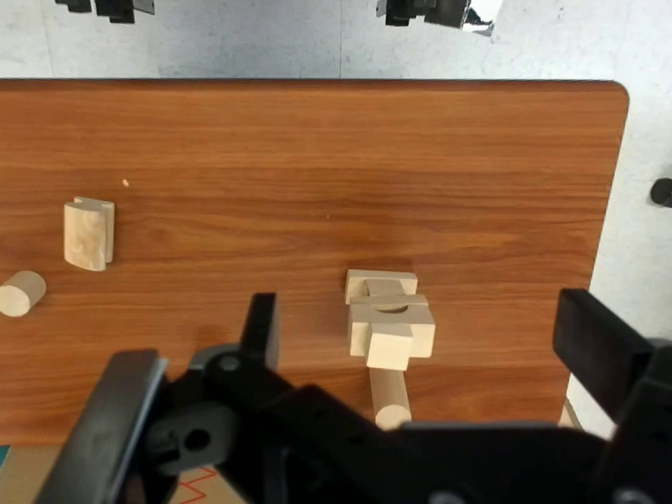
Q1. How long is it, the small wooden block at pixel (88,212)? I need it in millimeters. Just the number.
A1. 58

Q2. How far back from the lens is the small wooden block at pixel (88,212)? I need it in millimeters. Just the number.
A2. 402

